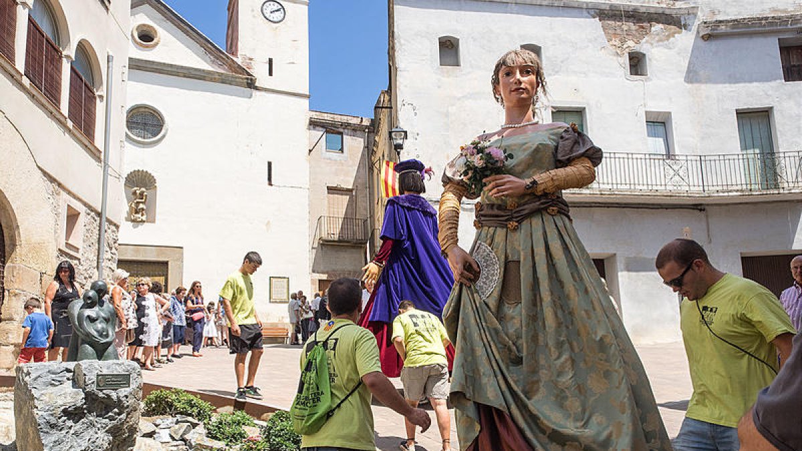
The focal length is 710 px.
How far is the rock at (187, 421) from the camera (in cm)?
687.1
